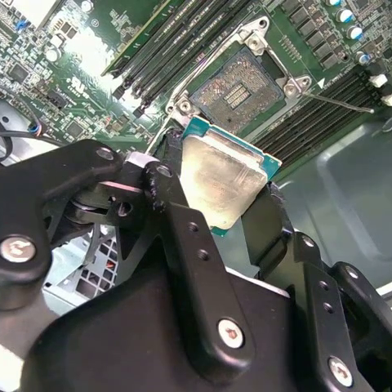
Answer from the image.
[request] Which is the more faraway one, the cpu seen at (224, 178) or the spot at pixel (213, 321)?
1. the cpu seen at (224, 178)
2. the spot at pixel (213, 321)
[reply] 1
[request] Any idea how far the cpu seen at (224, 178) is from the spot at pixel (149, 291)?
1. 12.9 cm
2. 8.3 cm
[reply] 2
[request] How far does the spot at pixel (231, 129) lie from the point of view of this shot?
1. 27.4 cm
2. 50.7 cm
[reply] 1
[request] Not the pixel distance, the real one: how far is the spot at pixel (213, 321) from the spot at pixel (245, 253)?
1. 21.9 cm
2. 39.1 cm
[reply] 1
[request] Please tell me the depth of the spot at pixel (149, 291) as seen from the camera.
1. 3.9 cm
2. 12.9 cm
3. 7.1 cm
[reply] 3
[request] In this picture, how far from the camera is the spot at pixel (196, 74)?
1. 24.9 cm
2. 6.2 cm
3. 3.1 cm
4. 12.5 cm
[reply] 1
